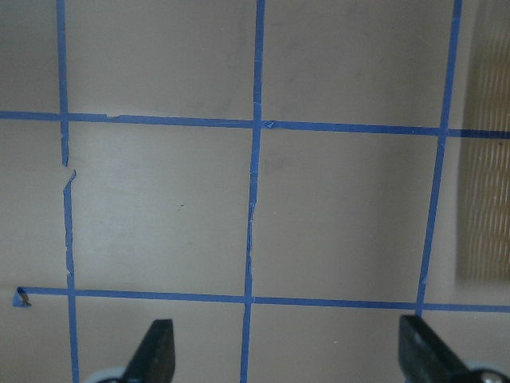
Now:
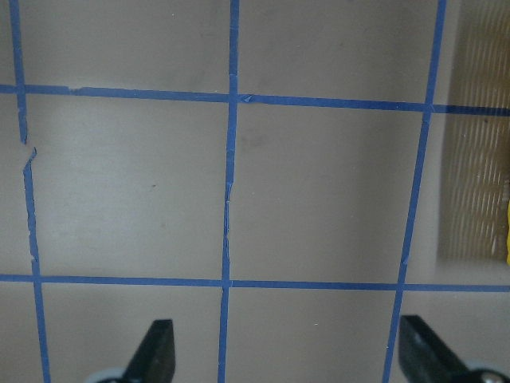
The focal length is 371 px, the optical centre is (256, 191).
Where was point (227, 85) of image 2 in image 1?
[251, 112]
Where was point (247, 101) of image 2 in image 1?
[270, 127]
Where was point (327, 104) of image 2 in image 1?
[346, 129]
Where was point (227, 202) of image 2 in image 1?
[250, 221]
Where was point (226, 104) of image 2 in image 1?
[250, 129]
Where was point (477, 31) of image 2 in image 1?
[489, 60]
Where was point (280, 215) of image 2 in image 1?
[301, 234]
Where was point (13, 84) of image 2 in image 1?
[58, 112]
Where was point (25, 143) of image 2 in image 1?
[66, 165]
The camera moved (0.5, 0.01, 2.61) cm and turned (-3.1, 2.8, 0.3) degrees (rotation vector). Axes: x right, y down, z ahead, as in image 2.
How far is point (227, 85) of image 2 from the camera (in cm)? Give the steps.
Match in image 1: (251, 112)
Lens distortion: small
Corrected for the turn = (251, 112) rotated by (3.1, -2.8, -0.3) degrees = (232, 91)
Parallax in y = 91 - 85 = 6 px, too small to triangulate
Depth ≈ 43.5 cm
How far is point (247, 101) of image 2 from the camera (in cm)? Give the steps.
Match in image 1: (270, 127)
Lens distortion: small
Corrected for the turn = (270, 127) rotated by (3.1, -2.8, -0.3) degrees = (252, 106)
Parallax in x = 252 - 247 = 5 px, too small to triangulate
Depth ≈ 43.9 cm
